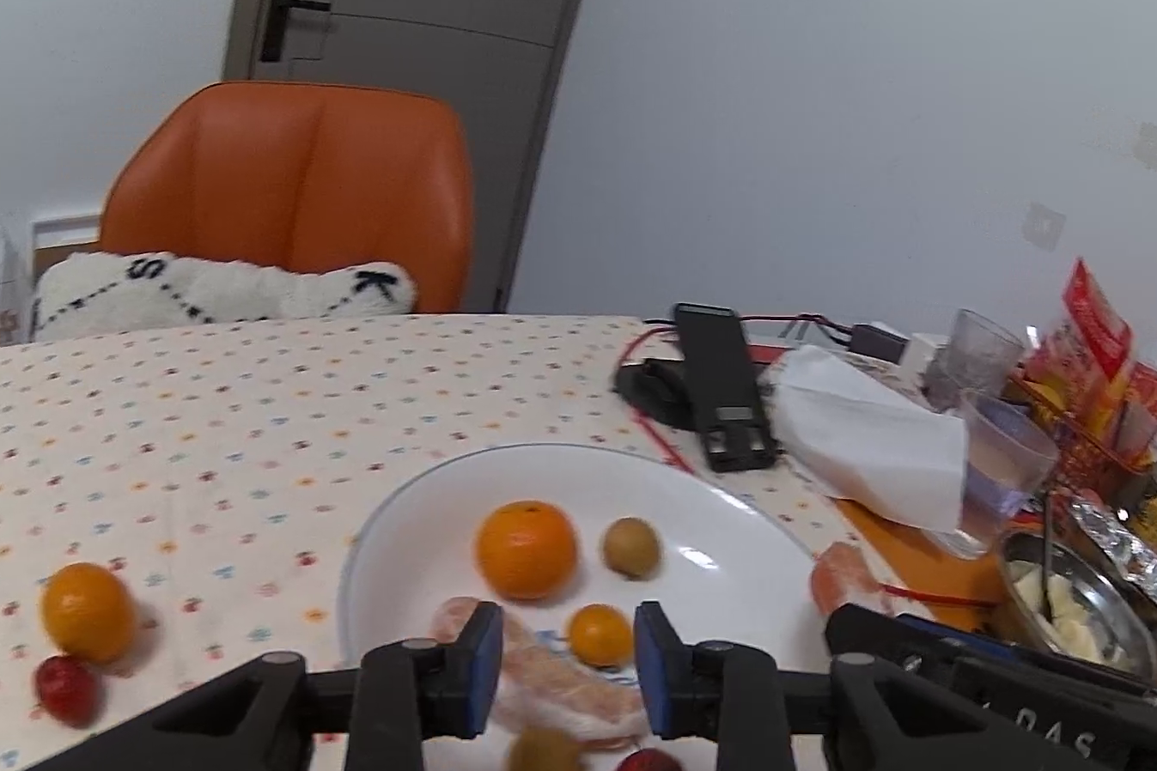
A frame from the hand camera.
If the arm picks up objects in order from the right of the image to the left, which does it grab first, the small orange at (527, 541) or the small red fruit at (64, 688)?
The small orange
When the metal bowl at (1110, 629) is dragged toward the photo's centre, which side of it trails, left or right?
Right
Does the right side of the frame lie nearer to the small red fruit at (64, 688) than the left side does?
No
For the shortest reach from an image edge to the white napkin at (871, 447), should the arm enter from the right or left edge?
Right
